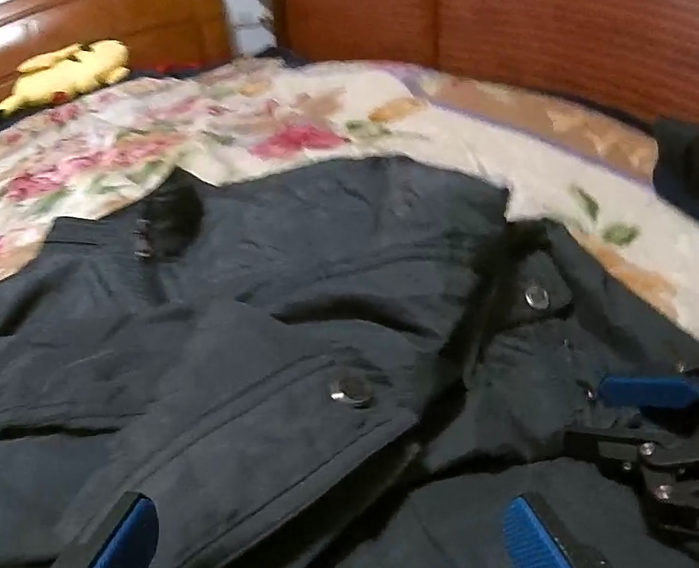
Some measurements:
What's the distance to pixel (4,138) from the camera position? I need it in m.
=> 1.011
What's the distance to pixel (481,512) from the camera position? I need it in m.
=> 0.156
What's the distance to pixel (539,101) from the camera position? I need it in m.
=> 0.623
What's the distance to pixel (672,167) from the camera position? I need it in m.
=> 0.381
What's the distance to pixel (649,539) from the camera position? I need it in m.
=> 0.133
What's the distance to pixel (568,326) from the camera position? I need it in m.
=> 0.248
